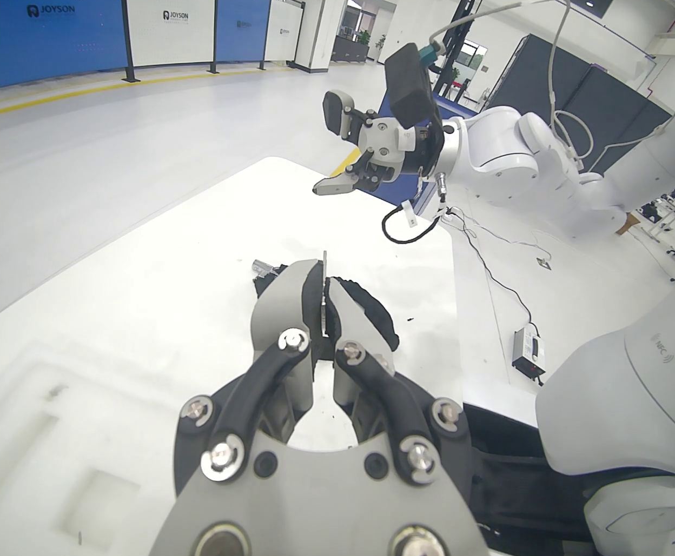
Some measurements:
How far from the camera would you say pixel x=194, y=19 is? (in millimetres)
2846
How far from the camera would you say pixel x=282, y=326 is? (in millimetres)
101
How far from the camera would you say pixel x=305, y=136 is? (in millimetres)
2756
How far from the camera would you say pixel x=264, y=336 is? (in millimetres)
100
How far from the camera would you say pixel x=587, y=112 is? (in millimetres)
2899
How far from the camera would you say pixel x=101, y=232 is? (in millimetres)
1099
